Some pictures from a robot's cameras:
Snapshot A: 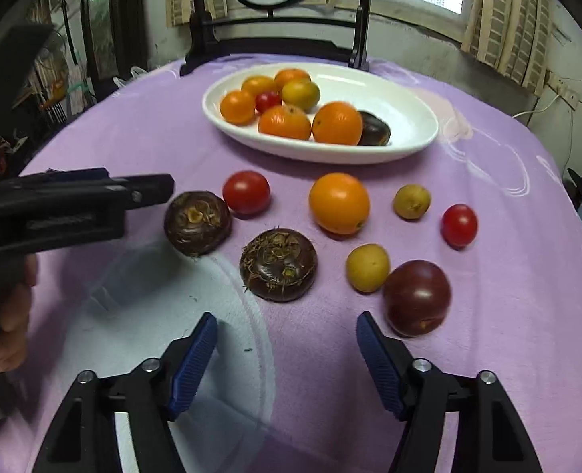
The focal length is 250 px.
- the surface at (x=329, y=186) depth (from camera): 14.4 cm
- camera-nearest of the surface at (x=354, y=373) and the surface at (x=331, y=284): The surface at (x=354, y=373)
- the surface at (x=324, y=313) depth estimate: 12.9 cm
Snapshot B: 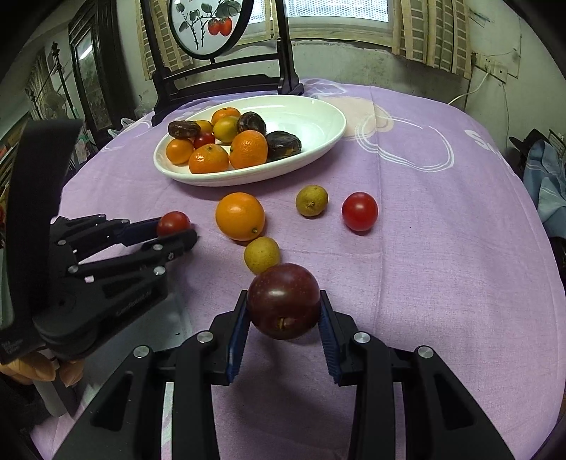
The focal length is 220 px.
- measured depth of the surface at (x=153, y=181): 24.9 cm
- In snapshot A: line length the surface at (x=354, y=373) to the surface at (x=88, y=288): 18.4 cm
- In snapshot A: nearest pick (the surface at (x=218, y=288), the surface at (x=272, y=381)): The surface at (x=272, y=381)
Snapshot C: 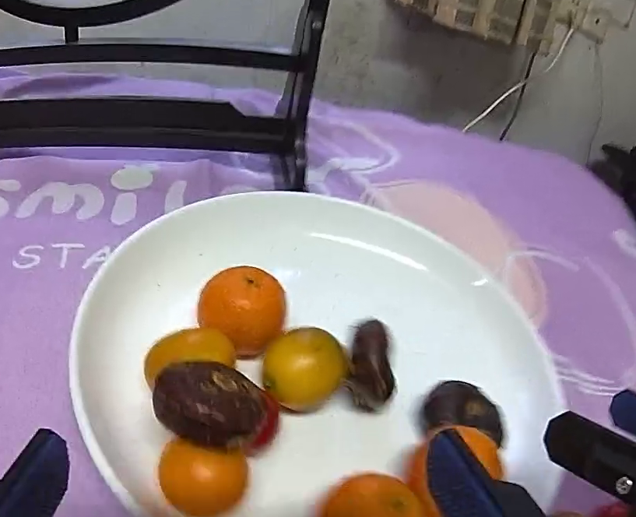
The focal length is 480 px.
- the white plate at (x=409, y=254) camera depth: 32.0 cm
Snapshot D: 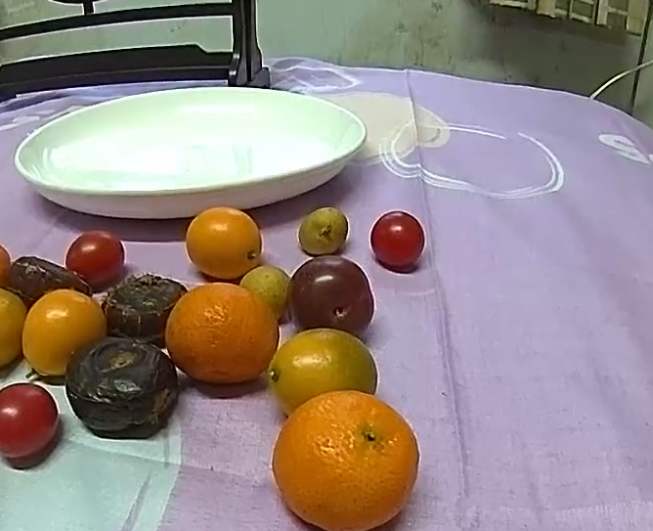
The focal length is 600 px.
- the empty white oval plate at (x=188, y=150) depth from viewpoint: 46.9 cm
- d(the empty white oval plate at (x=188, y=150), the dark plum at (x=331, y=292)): 26.1 cm
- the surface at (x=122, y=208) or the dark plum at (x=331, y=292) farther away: The surface at (x=122, y=208)
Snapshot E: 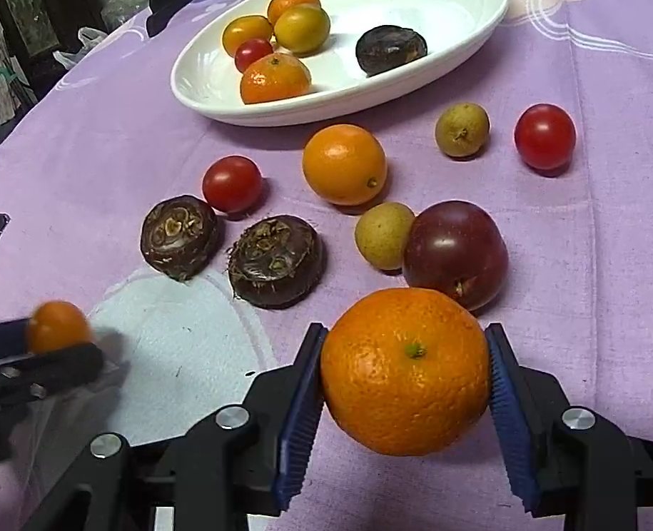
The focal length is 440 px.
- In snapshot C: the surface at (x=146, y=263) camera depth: 25.1 cm
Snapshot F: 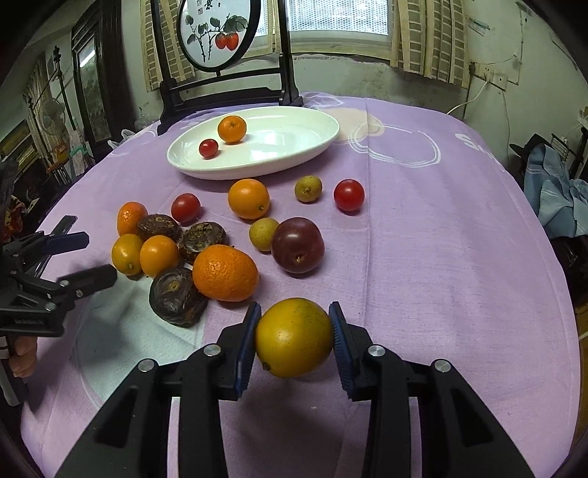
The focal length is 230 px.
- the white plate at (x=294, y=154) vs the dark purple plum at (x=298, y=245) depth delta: 7.0 cm
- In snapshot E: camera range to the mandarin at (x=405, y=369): 9.5 cm
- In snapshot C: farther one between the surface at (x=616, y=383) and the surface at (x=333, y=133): The surface at (x=333, y=133)
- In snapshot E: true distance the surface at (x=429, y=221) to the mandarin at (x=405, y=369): 6.9 cm
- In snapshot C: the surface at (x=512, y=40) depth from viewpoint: 81.9 cm
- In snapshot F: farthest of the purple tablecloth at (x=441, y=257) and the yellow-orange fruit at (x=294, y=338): The purple tablecloth
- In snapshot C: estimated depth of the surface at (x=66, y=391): 20.1 cm
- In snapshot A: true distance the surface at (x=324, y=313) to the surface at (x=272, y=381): 4.6 cm
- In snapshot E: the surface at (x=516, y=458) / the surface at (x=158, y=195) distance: 25.3 cm
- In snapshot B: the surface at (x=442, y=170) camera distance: 20.0 cm
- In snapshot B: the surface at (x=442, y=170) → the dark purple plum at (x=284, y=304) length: 24.5 cm
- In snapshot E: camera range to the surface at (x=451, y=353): 9.7 cm
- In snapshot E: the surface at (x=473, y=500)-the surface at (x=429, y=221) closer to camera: The surface at (x=473, y=500)
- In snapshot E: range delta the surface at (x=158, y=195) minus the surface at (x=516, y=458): 19.0 cm
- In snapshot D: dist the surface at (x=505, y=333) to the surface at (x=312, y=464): 14.5 cm
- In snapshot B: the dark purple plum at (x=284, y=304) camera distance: 9.4 cm
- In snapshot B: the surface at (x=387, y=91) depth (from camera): 36.8 cm
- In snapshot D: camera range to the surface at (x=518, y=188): 42.7 cm
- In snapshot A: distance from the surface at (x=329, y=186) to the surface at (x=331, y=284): 5.8 cm
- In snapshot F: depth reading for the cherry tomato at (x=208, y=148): 28.2 cm
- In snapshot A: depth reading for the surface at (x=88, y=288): 13.2 cm
